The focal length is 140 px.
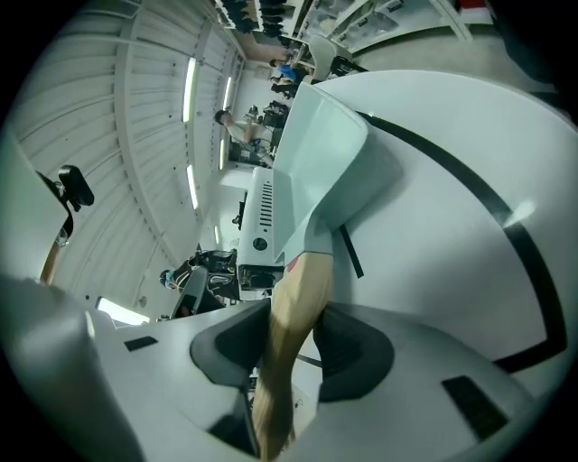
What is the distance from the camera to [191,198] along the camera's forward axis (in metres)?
3.055

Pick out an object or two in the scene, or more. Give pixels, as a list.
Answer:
- wooden handle [294, 307]

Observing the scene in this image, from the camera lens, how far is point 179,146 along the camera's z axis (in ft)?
7.807

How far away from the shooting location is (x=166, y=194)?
94.59 inches

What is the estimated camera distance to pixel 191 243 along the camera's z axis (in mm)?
4048

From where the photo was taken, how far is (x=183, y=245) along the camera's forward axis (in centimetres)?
357.4

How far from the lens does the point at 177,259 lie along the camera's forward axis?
2931 mm

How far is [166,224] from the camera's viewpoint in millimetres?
2563

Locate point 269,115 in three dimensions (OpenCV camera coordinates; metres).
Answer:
(-0.687, -3.809, 3.605)

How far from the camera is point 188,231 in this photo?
3.821m
